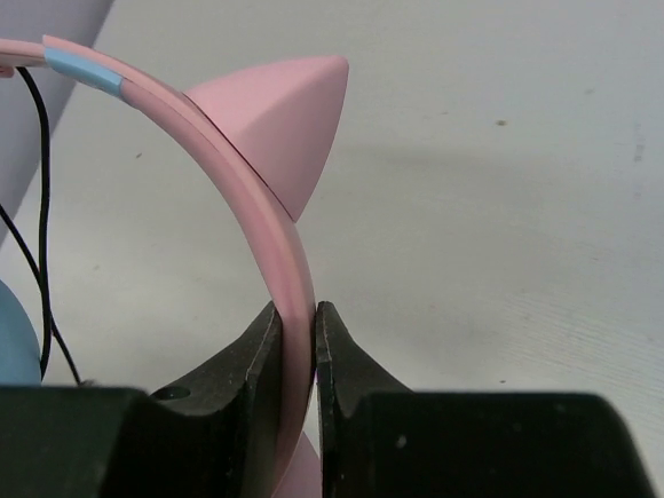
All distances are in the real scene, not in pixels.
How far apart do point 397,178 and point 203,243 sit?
0.786 feet

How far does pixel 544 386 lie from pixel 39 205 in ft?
2.439

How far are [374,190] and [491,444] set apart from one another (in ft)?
1.393

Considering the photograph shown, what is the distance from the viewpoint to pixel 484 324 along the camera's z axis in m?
0.368

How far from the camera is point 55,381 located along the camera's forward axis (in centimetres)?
56.6

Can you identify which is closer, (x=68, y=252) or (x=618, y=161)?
(x=618, y=161)

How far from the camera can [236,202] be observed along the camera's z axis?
12.0 cm

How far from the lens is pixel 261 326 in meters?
0.120

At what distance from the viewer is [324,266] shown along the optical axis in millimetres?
448

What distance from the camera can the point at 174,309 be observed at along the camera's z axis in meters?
0.513

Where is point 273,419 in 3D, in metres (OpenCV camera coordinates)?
(-0.014, 0.041, 0.106)

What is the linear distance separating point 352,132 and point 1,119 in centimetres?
60.7

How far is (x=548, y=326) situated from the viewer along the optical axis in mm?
348

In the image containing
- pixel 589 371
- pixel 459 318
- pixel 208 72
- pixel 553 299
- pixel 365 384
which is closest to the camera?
pixel 365 384

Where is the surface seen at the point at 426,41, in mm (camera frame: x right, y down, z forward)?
(99, -217, 476)

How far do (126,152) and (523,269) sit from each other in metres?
0.549

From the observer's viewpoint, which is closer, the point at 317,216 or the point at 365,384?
the point at 365,384

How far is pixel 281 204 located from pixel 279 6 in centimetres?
55.6

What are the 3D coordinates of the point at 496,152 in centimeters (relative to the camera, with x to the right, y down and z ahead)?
(14.7, -8.6, 40.8)

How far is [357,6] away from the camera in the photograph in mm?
532

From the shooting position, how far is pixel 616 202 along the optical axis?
35.5cm

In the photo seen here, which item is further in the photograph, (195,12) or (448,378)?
(195,12)

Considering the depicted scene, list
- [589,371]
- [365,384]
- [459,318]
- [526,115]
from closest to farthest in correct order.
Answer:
[365,384] < [589,371] < [459,318] < [526,115]
